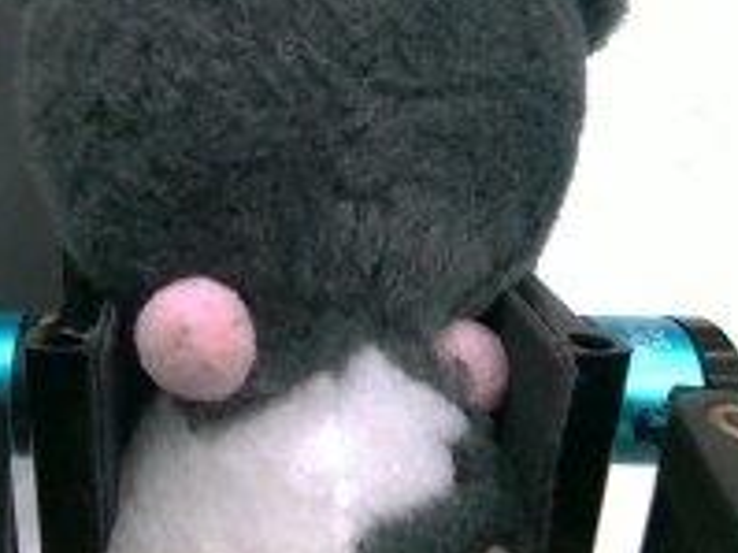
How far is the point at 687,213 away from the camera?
27.7 centimetres

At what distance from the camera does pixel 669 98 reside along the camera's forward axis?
285 mm

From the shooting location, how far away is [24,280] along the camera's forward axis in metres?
0.23

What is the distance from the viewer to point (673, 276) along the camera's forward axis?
0.27m

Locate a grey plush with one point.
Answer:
(309, 113)

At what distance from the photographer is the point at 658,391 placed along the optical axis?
0.09m

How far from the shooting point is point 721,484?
0.07m

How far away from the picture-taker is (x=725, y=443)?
2.93 inches
